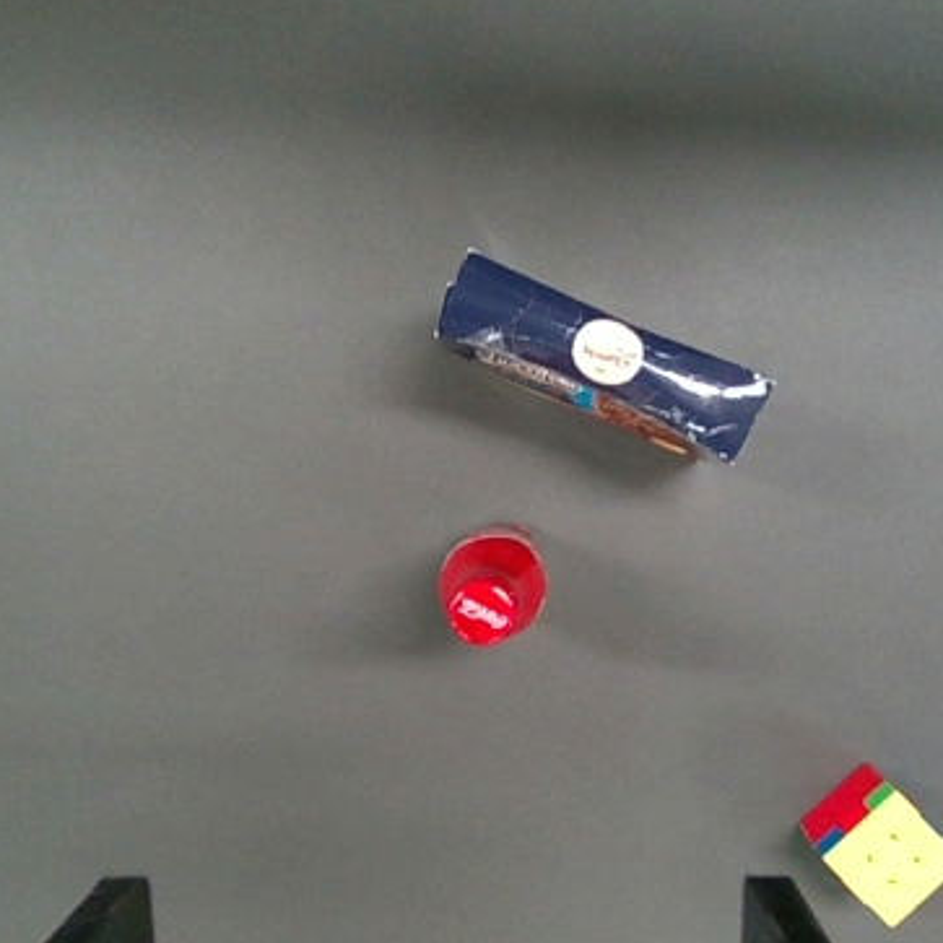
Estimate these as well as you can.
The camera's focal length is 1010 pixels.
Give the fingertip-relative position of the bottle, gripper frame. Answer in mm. 5 millimeters right; 7 millimeters up; 263 millimeters forward
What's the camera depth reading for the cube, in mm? About 540 millimeters
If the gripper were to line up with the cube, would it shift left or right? Right
